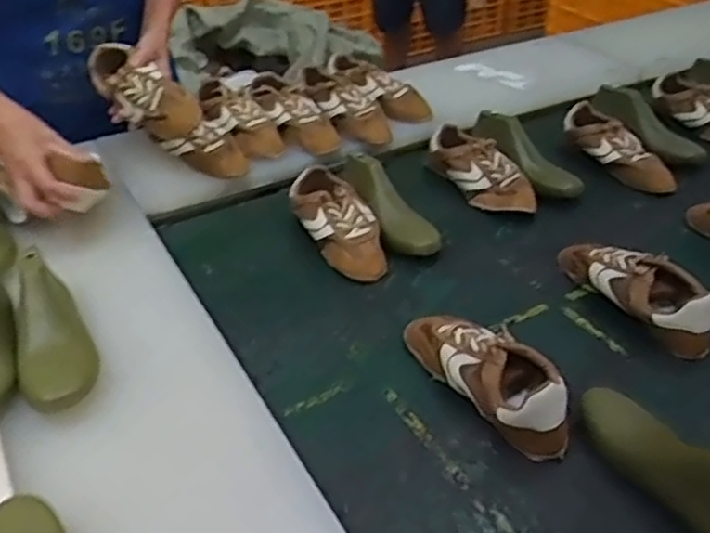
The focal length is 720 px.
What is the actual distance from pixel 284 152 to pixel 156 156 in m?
0.20

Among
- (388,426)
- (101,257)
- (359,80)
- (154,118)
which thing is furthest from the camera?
(359,80)

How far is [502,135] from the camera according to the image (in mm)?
1200

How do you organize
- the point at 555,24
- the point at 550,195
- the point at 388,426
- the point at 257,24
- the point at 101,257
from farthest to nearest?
the point at 555,24 > the point at 257,24 > the point at 550,195 > the point at 101,257 > the point at 388,426

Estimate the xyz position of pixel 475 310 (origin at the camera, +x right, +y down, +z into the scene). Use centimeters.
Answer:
(15.4, 5.6, 92.6)

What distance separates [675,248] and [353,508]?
675 millimetres

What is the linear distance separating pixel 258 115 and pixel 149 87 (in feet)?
0.67

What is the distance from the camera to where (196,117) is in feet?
3.23

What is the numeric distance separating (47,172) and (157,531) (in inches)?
18.97

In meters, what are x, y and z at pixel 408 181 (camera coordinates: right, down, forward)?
(0.087, -0.137, 1.165)

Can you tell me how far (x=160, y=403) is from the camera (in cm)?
69.9

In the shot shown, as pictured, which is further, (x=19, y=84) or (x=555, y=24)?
(x=555, y=24)

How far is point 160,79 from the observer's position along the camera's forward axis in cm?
99.6

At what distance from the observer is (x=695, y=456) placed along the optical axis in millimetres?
633

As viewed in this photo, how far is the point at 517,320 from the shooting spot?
88.2 centimetres

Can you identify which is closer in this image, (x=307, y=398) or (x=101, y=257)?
(x=307, y=398)

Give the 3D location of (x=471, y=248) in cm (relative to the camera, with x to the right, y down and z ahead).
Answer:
(16.2, -2.5, 101.0)

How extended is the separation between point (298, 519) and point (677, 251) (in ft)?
2.41

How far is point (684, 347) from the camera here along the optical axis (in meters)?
0.84

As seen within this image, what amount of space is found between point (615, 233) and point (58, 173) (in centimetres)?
79.0

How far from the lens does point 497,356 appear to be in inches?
29.37

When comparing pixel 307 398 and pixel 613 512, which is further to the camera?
pixel 307 398

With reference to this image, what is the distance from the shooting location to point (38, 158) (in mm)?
864
